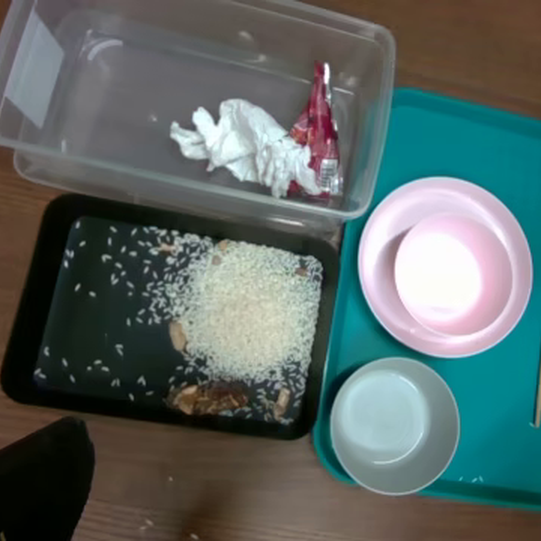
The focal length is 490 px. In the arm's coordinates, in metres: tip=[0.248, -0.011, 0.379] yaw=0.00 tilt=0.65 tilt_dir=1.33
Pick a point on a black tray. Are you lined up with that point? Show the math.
Black tray: pixel (83, 331)
Going straight down, the gripper lands at: (254, 375)
Error right in the image ≈ -0.159 m
Error up in the image ≈ 0.039 m
Image right, in the arm's axes = (cos(yaw), sin(yaw)) = (cos(0.00), sin(0.00)) = (1.000, 0.000)
Image up, in the arm's axes = (-sin(yaw), cos(yaw)) = (0.000, 1.000)
Move = error right · image right + error up · image up = -0.159 · (1.000, 0.000) + 0.039 · (0.000, 1.000) = (-0.159, 0.039) m
Target = tip + move = (0.248, -0.011) + (-0.159, 0.039) = (0.089, 0.028) m
Distance to move = √((-0.159)² + 0.039²) = 0.164 m
Lined up (within 0.02 m)? 0.164 ≥ 0.02, so no
